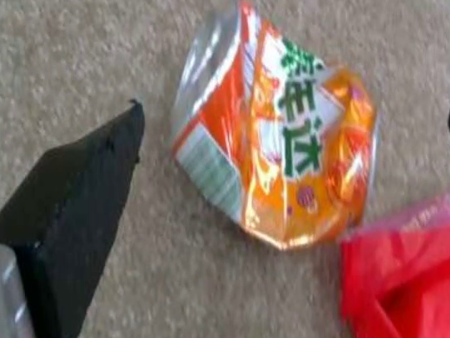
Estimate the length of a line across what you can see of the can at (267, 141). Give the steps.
Physical size ~ 9.2 cm
Edge pixels: (223, 211), (321, 60)
Size in pixels = sqrt((321 - 223)**2 + (211 - 60)**2) = 180 px
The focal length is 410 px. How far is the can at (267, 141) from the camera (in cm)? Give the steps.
Depth = focal length * physical size / size in pixels = 410 * 9.2 / 180 = 21.0 cm
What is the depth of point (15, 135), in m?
0.187
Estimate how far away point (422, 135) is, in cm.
28.8
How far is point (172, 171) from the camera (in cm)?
21.0
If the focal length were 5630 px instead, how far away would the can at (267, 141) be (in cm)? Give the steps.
Depth = focal length * physical size / size in pixels = 5630 * 9.2 / 180 = 287.8 cm
